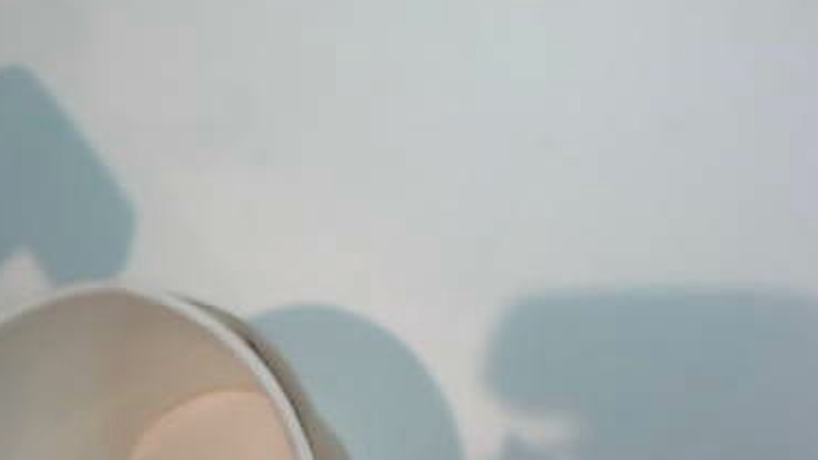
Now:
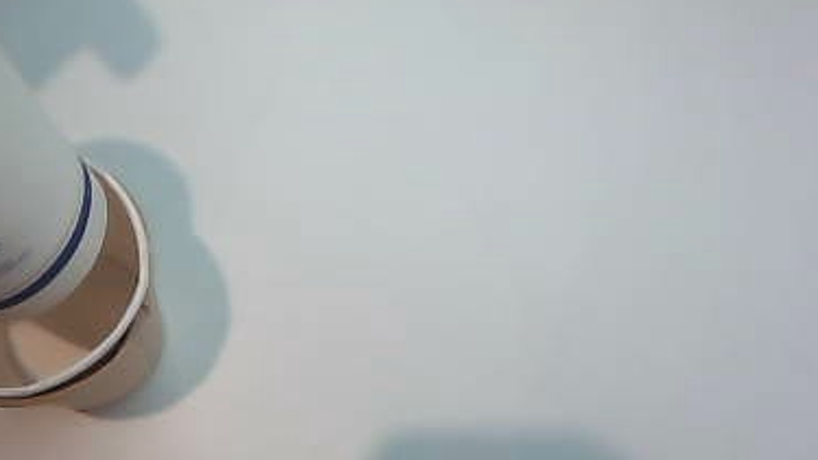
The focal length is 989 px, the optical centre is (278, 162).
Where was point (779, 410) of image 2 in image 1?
out of view
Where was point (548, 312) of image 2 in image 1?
out of view
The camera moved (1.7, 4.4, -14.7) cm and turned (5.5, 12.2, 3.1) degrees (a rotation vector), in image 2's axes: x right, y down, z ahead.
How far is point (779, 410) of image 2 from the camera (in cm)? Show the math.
Match in image 1: out of view, so can't triangulate
Depth by eye ≈ 36.1 cm
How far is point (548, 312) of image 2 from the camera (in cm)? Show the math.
Match in image 1: out of view, so can't triangulate
Depth by eye ≈ 37.7 cm
